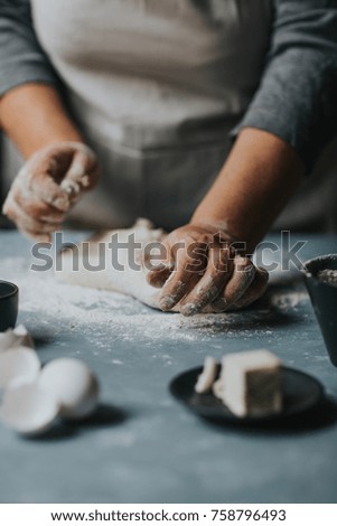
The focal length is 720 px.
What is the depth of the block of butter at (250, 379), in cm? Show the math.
Edge pixels: (250, 351), (250, 416)
Actual size: about 6.4 cm
Size in the image = 416 - 351 = 65 px
Depth = focal length * actual size / size in the image = 720 * 6.4 / 65 = 70.9 cm
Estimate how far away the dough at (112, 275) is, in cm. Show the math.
Edge pixels: (56, 273), (162, 231)
Actual size: about 20.0 cm
Size in the image = sqrt((162 - 56)^2 + (273 - 231)^2) = 114 px
Depth = focal length * actual size / size in the image = 720 * 20.0 / 114 = 126.3 cm
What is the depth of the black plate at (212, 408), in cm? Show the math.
Edge pixels: (170, 395), (324, 395)
Actual size: about 15.7 cm
Size in the image = 324 - 170 = 154 px
Depth = focal length * actual size / size in the image = 720 * 15.7 / 154 = 73.4 cm
